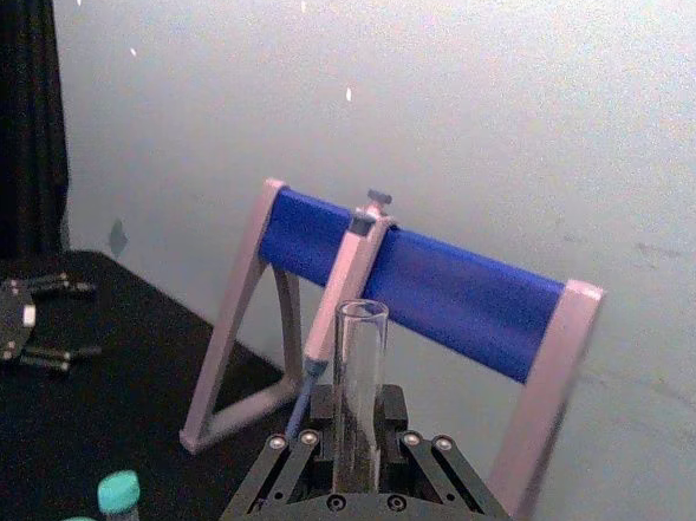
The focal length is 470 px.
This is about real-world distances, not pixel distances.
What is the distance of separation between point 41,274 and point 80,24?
1.471 feet

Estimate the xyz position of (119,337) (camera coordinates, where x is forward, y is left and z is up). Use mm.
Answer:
(640, 318, -107)

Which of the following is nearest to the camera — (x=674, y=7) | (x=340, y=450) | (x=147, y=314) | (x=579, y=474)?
(x=340, y=450)

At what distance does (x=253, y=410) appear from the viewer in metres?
0.525

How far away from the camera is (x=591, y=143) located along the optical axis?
0.365 m

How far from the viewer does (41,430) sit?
0.460 metres

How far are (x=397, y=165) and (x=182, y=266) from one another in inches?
17.00

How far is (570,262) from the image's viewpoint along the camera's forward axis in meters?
0.391

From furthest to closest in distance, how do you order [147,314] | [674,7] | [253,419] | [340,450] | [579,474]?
[147,314] → [253,419] → [579,474] → [674,7] → [340,450]

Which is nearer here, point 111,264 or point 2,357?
point 2,357

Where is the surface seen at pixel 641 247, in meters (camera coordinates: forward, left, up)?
(0.358, -0.224, 0.010)

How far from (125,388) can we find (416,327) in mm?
383

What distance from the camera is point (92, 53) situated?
0.794m

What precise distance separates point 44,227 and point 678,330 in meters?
1.069

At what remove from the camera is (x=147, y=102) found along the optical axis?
0.723 m

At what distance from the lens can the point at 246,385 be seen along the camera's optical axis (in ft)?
1.923

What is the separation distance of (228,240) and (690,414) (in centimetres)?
54.8

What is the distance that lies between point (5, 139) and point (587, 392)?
3.418 feet

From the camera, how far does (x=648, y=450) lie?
381 millimetres

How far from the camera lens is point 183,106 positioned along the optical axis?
2.197ft

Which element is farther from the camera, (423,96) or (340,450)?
(423,96)

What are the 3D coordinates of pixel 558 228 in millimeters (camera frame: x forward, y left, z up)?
(392, -176, 27)
